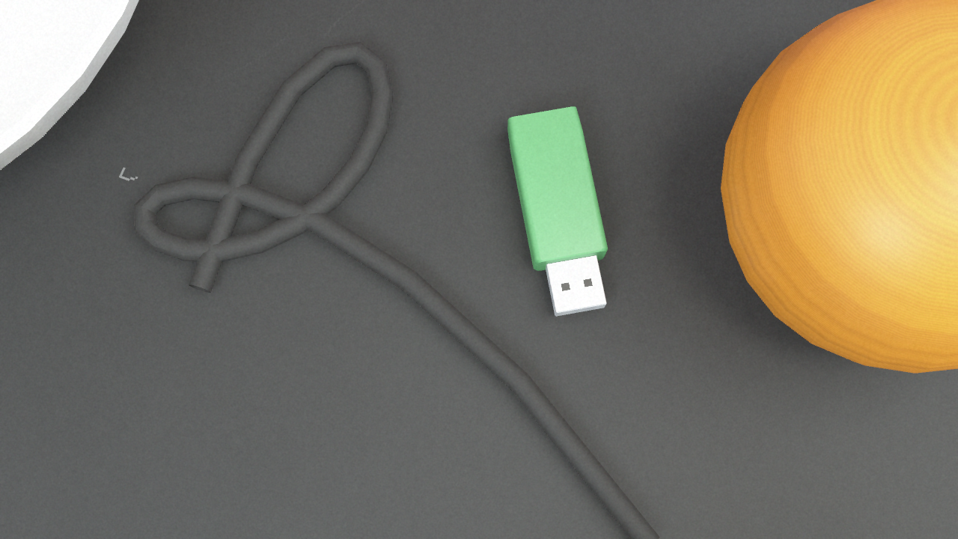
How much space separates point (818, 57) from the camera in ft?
0.68

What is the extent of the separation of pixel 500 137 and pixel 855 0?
97 millimetres

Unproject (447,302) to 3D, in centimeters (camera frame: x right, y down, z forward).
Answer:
(-0.7, 0.8, 25.3)

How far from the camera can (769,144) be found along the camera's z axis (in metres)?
0.21

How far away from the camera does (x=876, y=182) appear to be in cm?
19.4

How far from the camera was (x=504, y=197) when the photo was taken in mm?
264

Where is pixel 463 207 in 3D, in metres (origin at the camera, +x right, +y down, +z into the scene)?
(-0.004, -0.015, 0.263)

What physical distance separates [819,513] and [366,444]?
105 mm

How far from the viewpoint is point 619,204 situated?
0.26 meters

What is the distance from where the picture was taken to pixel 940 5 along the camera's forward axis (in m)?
0.21

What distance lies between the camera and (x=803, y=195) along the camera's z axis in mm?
202

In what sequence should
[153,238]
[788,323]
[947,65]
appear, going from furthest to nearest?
1. [153,238]
2. [788,323]
3. [947,65]

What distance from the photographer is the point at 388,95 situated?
265mm

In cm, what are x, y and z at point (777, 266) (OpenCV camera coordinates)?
(5.9, -0.1, 21.2)

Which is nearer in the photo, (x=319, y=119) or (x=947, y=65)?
(x=947, y=65)

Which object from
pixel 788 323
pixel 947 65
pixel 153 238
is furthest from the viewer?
pixel 153 238

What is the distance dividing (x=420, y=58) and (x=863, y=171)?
0.12 meters

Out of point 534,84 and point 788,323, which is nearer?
point 788,323

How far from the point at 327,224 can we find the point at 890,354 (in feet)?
0.42

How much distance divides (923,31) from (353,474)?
0.15m

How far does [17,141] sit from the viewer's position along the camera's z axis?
0.709 feet

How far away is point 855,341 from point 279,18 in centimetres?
16.0
